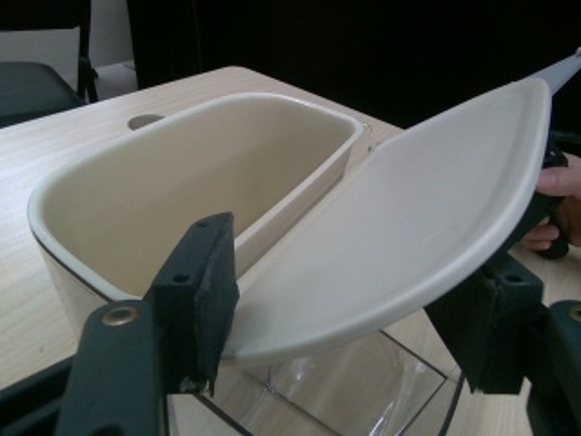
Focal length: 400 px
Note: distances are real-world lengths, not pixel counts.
Prompt: Could you work out the distance between the spot at pixel x=71, y=69 and the spot at pixel x=28, y=137?
Response: 137.0 centimeters

Prompt: I'd like the distance from the camera to the spot at pixel x=71, y=69.
Response: 153.6 centimeters

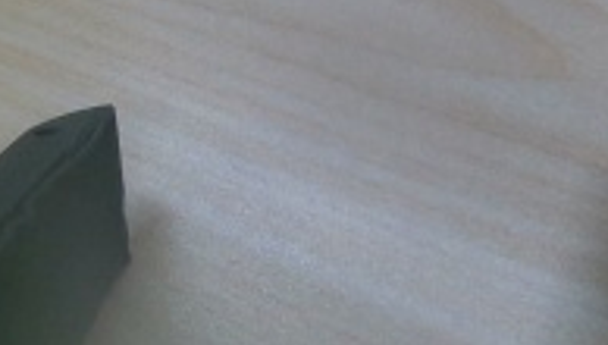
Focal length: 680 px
Prompt: Could you work out the distance between the spot at pixel x=98, y=324 and the spot at pixel x=487, y=249?
Response: 7.6 centimeters

Prompt: I'd like the distance from the camera to the spot at pixel x=136, y=155.
Response: 14.9 centimeters

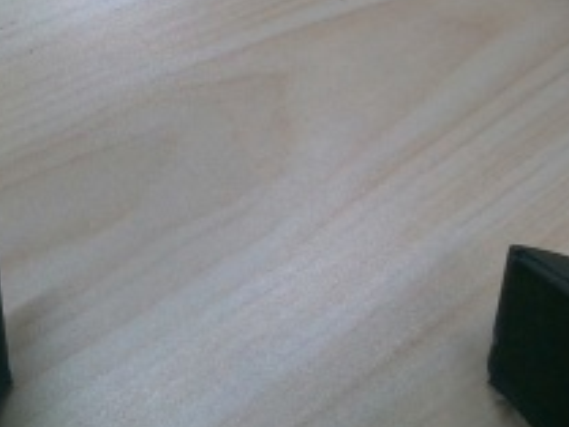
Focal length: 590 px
Prompt: Could you work out the distance between the spot at pixel x=221, y=360 and the spot at pixel x=36, y=243?
Response: 4.2 centimeters

Prompt: I'd like the distance from the camera to the spot at pixel x=298, y=311.
Response: 10.8 centimeters

